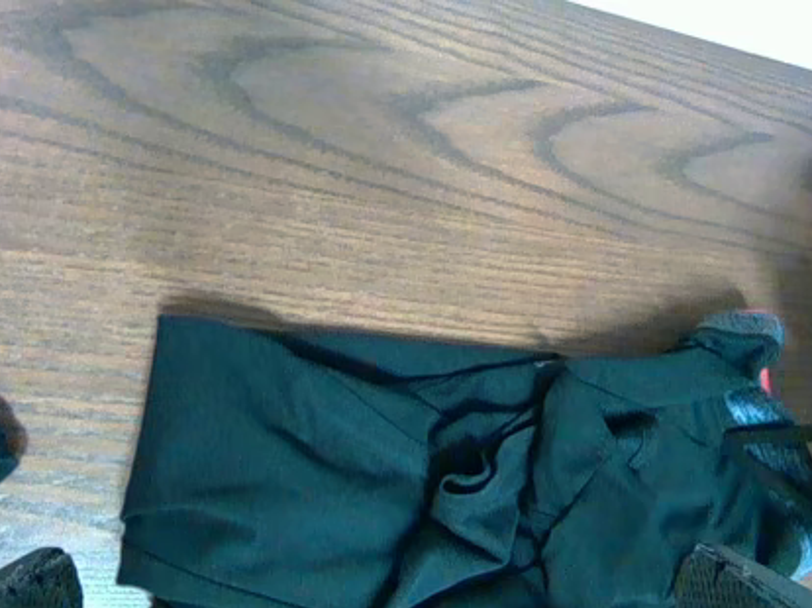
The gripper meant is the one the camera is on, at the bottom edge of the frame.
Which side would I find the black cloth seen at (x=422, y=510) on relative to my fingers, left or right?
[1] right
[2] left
1

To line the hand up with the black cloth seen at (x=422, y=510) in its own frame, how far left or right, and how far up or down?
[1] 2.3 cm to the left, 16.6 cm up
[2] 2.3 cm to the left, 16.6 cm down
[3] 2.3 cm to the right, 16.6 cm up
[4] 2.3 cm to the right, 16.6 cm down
4

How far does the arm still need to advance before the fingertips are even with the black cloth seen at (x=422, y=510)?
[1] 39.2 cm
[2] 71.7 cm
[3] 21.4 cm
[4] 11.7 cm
3

